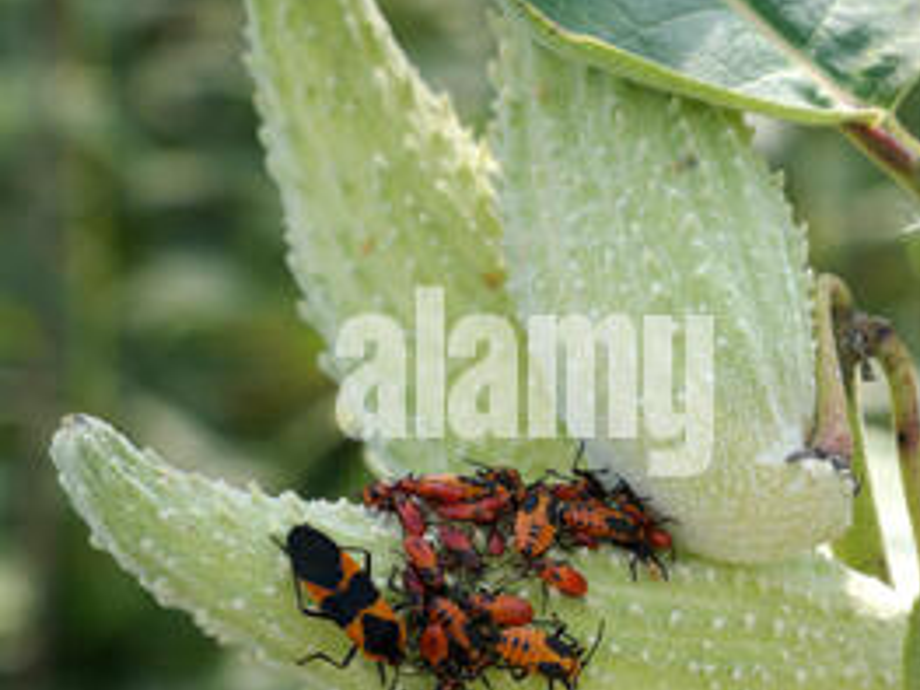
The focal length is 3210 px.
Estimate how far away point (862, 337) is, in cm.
29.7
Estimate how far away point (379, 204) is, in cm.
30.8
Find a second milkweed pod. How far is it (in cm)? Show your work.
Location: (669, 257)
Endpoints: (515, 26), (795, 551)
Size in the image = √((795 − 515)² + (551 − 26)²) = 595 px
Physical size ≈ 5.3 cm
Distance = focal length × physical size / size in the image = 3210 × 5.3 / 595 = 28.6 cm
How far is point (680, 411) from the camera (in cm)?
28.0
